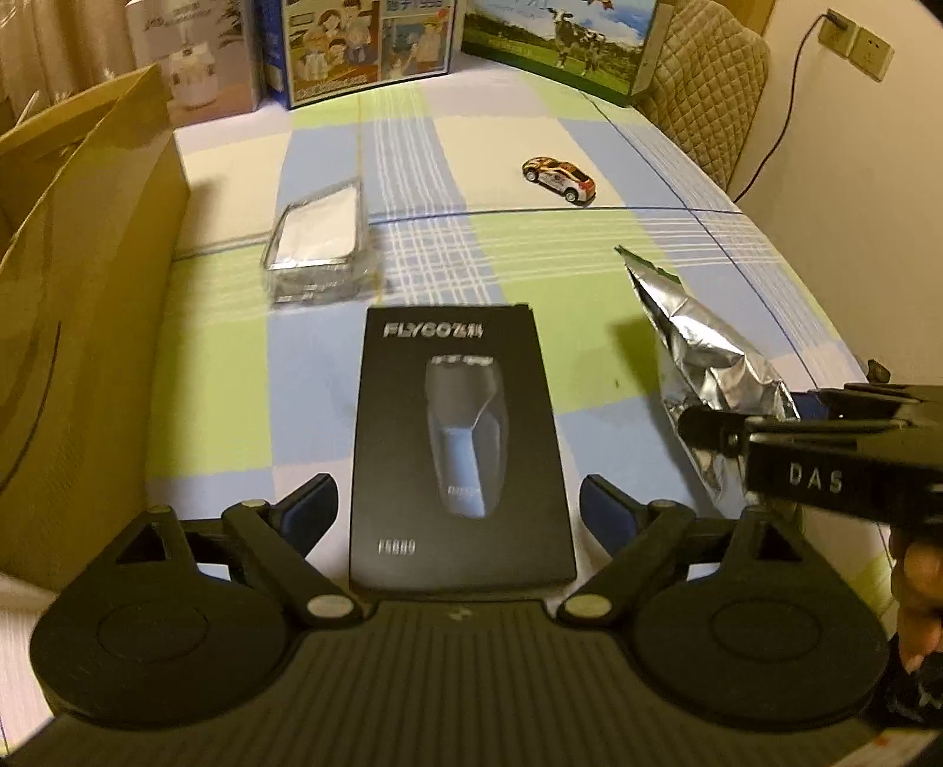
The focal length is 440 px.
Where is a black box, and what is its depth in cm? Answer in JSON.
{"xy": [440, 371], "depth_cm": 18.0}
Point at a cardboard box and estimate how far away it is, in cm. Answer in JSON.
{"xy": [322, 49], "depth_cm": 36.3}
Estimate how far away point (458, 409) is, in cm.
17.0
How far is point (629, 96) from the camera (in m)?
0.482
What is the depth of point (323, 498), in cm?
12.3
